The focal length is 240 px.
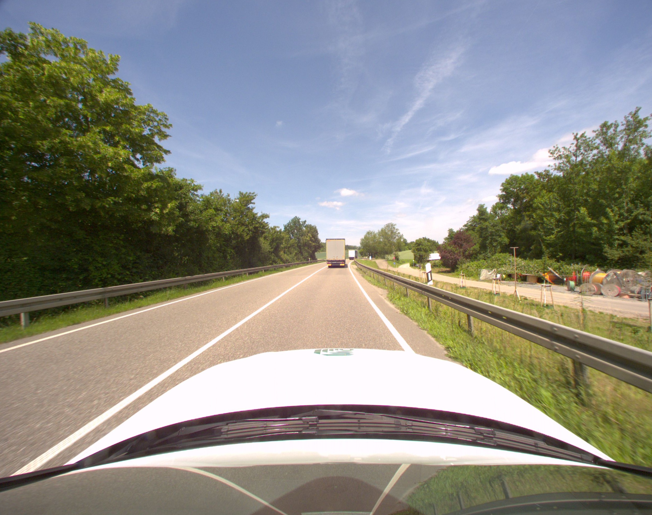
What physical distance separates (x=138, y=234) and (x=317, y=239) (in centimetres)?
5748

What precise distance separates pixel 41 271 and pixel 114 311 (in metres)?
3.94

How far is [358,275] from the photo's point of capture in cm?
1993

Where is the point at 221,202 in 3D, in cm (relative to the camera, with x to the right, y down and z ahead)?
(-832, -408, 1867)

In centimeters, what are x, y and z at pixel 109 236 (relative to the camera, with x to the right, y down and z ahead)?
(-1011, -90, 1115)

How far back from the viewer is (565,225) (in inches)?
1429

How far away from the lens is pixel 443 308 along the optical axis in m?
6.24

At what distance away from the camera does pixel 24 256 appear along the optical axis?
8064mm

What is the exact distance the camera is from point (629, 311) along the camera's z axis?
1799 cm

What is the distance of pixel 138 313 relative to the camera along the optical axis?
23.2 ft

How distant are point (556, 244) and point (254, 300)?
49.9 m

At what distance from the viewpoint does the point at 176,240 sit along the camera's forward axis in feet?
51.7

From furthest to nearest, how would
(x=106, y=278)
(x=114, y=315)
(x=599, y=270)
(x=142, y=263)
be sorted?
1. (x=599, y=270)
2. (x=142, y=263)
3. (x=106, y=278)
4. (x=114, y=315)

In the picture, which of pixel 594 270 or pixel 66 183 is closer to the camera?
pixel 66 183

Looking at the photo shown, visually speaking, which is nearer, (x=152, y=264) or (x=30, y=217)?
(x=30, y=217)

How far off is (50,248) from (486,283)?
43.1 metres

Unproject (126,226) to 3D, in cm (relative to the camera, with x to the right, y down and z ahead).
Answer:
(-1023, -146, 1225)

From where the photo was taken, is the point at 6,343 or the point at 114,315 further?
the point at 114,315

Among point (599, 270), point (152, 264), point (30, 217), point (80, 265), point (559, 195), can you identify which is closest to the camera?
point (30, 217)

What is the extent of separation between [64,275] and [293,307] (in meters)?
8.49

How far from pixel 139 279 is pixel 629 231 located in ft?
163

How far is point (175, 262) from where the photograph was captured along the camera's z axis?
1520cm

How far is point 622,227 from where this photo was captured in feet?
101
